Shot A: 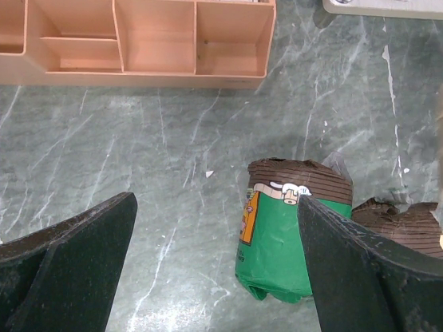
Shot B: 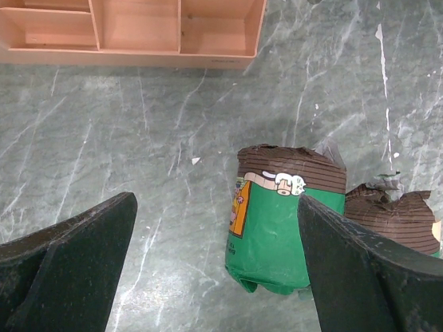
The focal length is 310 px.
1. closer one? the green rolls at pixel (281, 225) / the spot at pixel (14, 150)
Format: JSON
{"answer": "green rolls at pixel (281, 225)"}
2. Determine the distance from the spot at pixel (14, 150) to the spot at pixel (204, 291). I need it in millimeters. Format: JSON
{"answer_mm": 264}
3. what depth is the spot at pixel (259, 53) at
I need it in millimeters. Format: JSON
{"answer_mm": 381}
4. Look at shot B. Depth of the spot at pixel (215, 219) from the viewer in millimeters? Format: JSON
{"answer_mm": 372}
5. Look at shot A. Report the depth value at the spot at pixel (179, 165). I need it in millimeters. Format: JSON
{"answer_mm": 388}
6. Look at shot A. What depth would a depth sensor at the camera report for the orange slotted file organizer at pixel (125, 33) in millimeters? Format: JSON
{"answer_mm": 350}
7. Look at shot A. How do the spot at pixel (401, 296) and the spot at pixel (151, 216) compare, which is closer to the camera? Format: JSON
{"answer": "spot at pixel (401, 296)"}
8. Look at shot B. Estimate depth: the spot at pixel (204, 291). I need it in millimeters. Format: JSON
{"answer_mm": 370}
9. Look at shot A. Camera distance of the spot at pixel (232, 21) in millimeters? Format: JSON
{"answer_mm": 354}
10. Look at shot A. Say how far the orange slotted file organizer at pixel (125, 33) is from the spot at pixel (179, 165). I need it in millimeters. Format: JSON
{"answer_mm": 162}
